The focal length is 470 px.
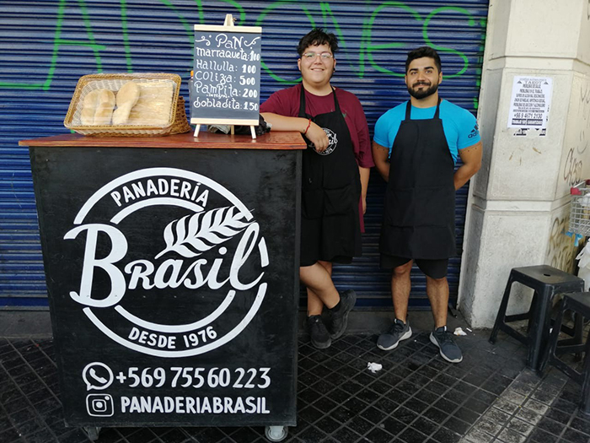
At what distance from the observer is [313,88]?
3.41 metres

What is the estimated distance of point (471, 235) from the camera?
4.17 m

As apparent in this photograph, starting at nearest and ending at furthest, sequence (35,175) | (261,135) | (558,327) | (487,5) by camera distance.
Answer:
(35,175) < (261,135) < (558,327) < (487,5)

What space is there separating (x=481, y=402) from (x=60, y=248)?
2.74 m

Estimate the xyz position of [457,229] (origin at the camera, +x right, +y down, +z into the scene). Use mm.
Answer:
(1488, 70, 4273)

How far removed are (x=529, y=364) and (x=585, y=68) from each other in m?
2.51

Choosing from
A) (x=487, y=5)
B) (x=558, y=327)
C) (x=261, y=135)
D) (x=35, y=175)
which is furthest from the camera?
(x=487, y=5)

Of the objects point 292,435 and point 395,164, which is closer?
point 292,435

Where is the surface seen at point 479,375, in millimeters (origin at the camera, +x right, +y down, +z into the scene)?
(1336, 1119, 3381)

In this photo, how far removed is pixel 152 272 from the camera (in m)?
2.42

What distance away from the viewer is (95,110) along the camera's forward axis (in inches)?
100

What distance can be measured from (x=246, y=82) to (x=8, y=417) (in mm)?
2492

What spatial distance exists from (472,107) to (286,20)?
5.82ft

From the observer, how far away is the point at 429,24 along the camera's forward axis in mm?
3945

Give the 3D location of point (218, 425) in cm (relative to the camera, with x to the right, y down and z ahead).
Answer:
(-43, 114, 261)

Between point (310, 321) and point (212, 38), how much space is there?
2.34m

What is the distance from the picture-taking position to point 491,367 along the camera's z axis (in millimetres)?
3482

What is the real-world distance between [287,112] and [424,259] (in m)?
1.53

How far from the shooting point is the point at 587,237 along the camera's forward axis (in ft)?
13.8

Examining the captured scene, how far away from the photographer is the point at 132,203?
234cm

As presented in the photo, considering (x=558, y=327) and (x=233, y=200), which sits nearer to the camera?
(x=233, y=200)

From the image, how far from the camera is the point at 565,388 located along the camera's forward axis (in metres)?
3.23

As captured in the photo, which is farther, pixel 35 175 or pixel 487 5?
pixel 487 5
